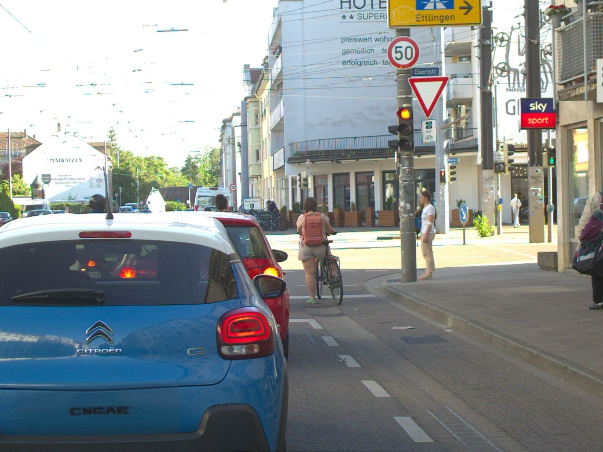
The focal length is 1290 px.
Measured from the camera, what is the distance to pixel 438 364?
12416mm

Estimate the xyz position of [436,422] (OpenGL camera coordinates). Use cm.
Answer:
(98, -140, -931)

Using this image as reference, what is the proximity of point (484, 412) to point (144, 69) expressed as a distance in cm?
3066

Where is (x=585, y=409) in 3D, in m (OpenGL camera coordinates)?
(2.08, -1.33, -9.46)

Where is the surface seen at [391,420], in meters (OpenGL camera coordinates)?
(0.65, -1.39, -9.27)

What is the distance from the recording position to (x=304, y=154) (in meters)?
74.0

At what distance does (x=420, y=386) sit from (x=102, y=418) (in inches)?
240

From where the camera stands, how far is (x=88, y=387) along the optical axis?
554 cm

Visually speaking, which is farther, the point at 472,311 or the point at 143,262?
the point at 472,311

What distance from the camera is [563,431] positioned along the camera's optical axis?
863 centimetres

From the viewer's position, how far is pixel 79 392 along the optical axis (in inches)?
218

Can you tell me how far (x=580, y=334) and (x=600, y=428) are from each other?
15.6ft

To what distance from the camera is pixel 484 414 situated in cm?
947

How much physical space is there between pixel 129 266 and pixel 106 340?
0.35m

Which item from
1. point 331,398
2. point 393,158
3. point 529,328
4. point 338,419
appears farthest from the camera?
point 393,158

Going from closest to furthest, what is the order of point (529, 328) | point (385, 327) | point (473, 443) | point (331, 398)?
1. point (473, 443)
2. point (331, 398)
3. point (529, 328)
4. point (385, 327)

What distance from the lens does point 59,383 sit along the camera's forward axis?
555 centimetres

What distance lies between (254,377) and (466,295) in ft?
44.8

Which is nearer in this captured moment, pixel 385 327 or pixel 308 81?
pixel 385 327

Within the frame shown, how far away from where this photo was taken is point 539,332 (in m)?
13.8

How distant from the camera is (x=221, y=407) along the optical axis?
5575mm

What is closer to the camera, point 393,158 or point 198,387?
point 198,387

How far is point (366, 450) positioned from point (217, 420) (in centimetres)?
285
